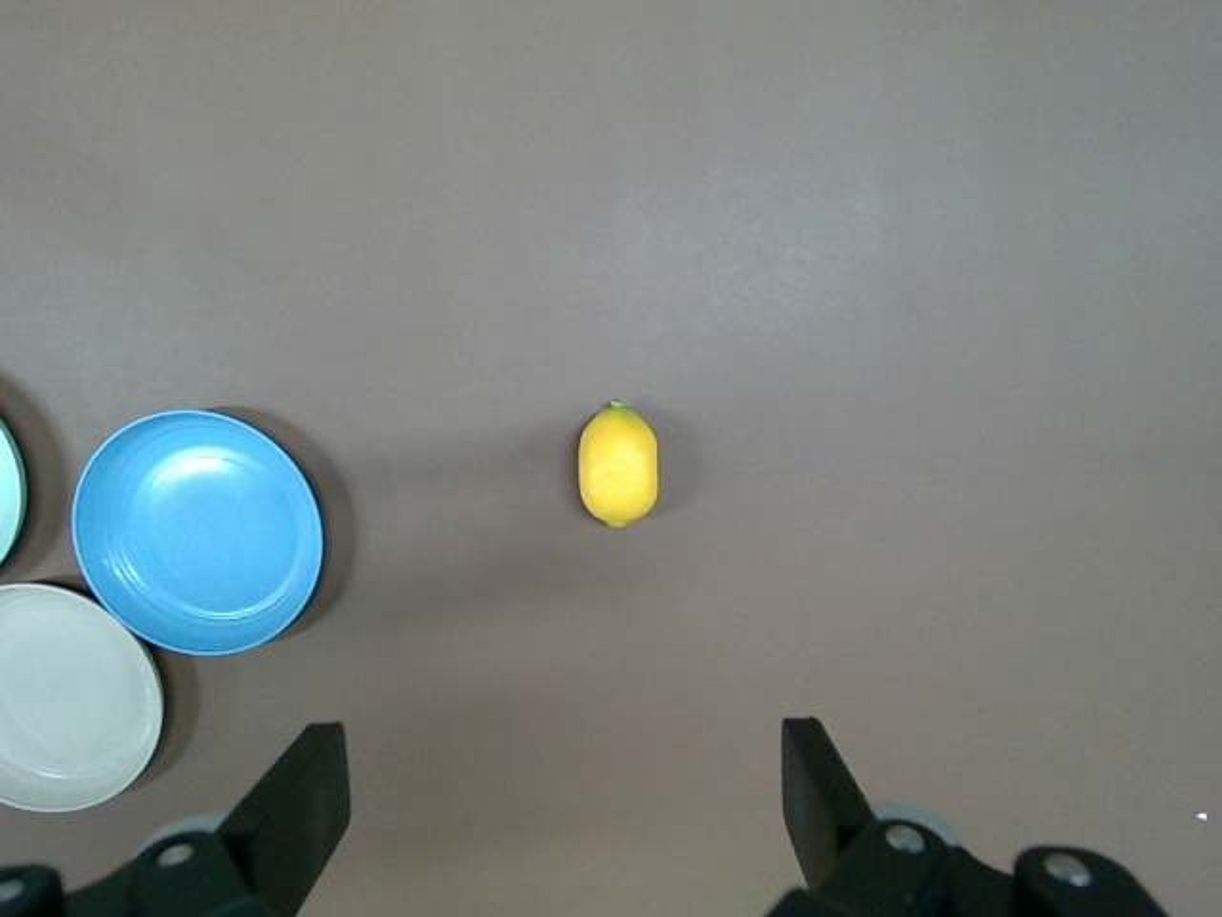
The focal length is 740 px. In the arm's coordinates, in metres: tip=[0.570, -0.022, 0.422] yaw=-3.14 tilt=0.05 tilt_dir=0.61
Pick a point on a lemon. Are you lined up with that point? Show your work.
Lemon: at (617, 449)
Spot straight below the gripper: (617, 471)
Offset right in the picture ≈ 0.001 m
Offset up in the picture ≈ 0.015 m
Picture right, in the arm's axes = (cos(yaw), sin(yaw)) = (cos(-3.14), sin(-3.14)) = (-1.000, -0.002)
Picture up, in the arm's axes = (-sin(yaw), cos(yaw)) = (0.002, -1.000)
Move = offset right × picture right + offset up × picture up = 0.001 × (-1.000, -0.002) + 0.015 × (0.002, -1.000) = (-0.001, -0.015) m
Goal = tip + move = (0.570, -0.022) + (-0.001, -0.015) = (0.569, -0.037) m
Distance to move = √((-0.001)² + (-0.015)²) = 0.015 m
Lined up (within 0.02 m)? 0.015 < 0.02, so yes
